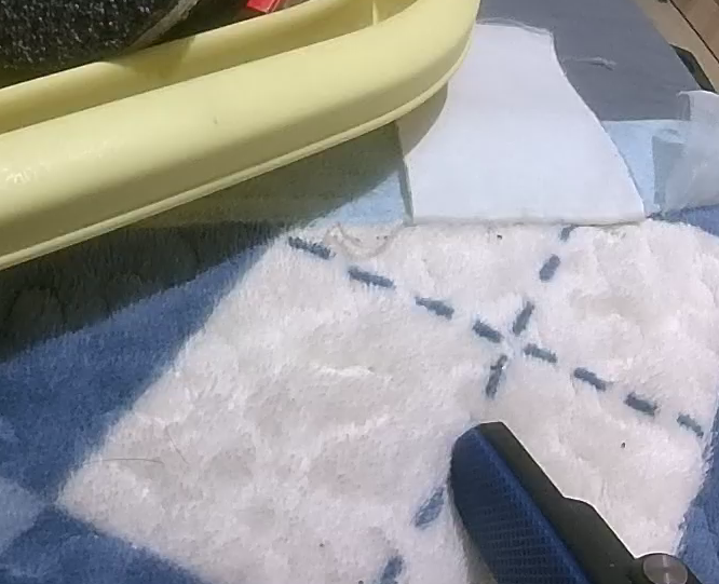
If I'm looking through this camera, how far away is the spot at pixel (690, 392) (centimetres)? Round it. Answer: 17
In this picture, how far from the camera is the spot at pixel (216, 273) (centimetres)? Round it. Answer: 14
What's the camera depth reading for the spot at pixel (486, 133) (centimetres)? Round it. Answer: 19
